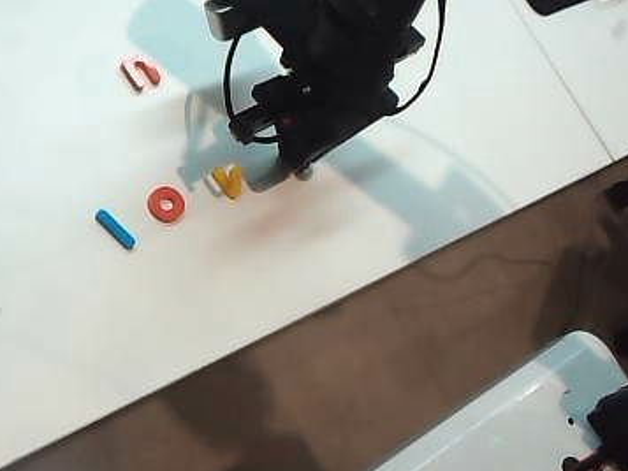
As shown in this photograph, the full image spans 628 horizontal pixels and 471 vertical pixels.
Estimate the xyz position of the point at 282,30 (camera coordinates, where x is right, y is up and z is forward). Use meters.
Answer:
(-0.020, 0.130, 0.508)

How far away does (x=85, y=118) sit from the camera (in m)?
0.538

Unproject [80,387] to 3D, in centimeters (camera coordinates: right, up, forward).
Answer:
(-13.9, -9.1, 46.5)

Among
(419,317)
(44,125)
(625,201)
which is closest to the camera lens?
(44,125)

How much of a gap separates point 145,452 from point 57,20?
87.7 centimetres

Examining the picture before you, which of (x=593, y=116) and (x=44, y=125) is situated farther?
(x=593, y=116)

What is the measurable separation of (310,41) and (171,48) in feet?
0.497

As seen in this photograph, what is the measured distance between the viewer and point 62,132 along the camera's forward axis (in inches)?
20.71

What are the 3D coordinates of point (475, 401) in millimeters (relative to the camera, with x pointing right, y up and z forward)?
(121, -125, 607)

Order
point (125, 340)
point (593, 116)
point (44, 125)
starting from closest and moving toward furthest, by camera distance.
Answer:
point (125, 340) → point (44, 125) → point (593, 116)

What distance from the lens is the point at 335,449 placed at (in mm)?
1427

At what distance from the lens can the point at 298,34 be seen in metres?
0.500

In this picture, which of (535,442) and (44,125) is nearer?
(44,125)

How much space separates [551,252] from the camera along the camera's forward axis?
187.7cm

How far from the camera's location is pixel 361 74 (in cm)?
49.2

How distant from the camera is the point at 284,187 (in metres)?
0.593

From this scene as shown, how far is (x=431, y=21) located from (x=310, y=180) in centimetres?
23.1

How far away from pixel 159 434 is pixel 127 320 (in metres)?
0.855

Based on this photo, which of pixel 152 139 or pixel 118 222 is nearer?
pixel 118 222

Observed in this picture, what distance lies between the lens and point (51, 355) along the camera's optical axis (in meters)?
0.465

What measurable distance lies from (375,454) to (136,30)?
1.061 m

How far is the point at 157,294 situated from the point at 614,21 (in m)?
0.611

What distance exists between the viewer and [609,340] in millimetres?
1842
